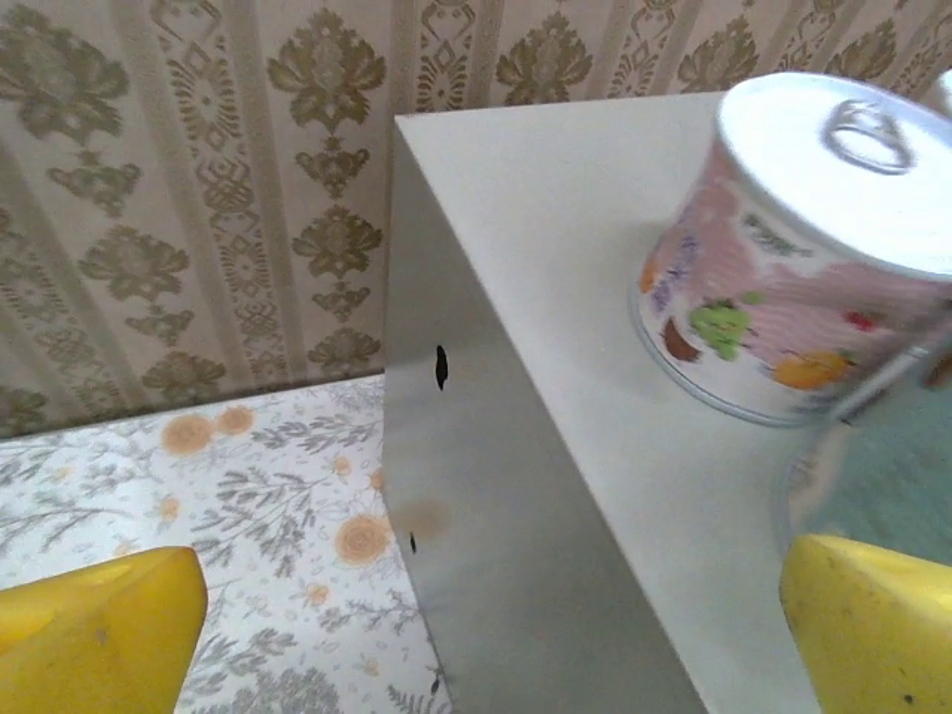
Determine whether the gripper fingers lie to the left or right of the blurred teal can near column 891, row 463 in image coordinates.
a) left
b) right
a) left
Should the pink-labelled can near column 803, row 253 go left or right, in this view, to end up in line with the gripper?
a) right
b) left
b) left
